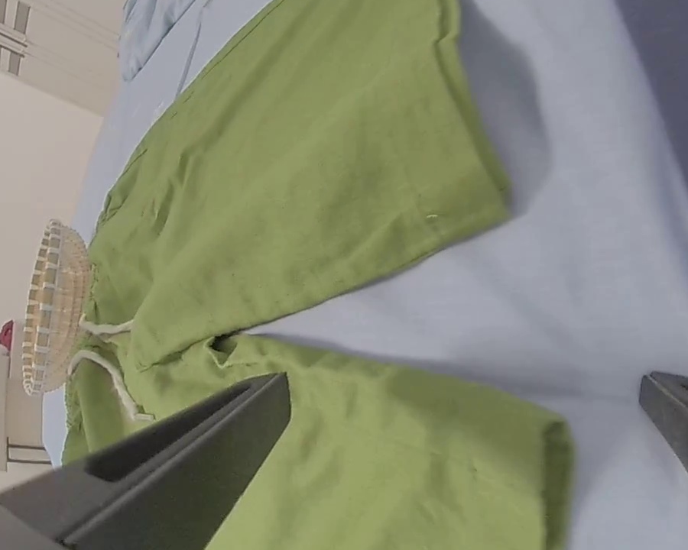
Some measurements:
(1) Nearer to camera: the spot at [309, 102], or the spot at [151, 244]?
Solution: The spot at [309, 102].
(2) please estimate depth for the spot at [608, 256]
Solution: About 8.0 centimetres.
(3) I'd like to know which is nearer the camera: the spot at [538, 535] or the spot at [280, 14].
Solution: The spot at [538, 535].
